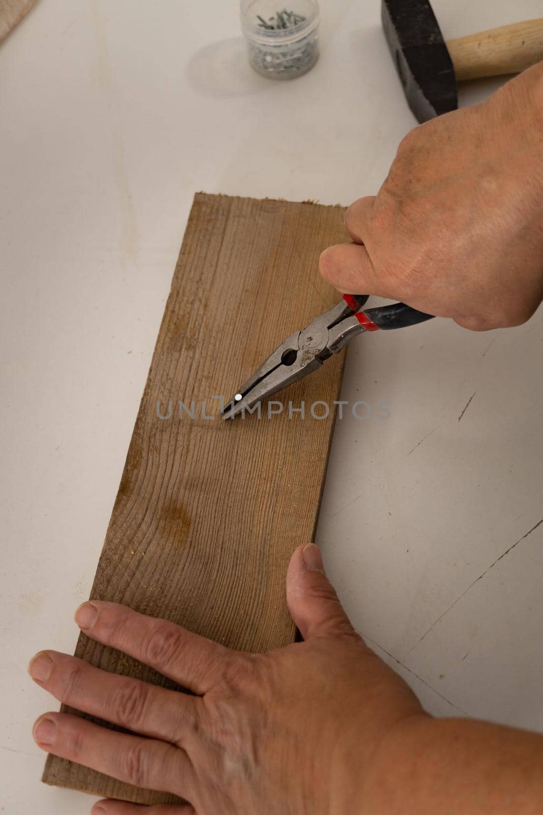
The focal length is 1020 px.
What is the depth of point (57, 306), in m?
0.665
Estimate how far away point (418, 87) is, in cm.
68.1
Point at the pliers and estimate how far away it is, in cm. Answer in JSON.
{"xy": [317, 346], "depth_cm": 55.0}
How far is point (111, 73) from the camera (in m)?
0.763
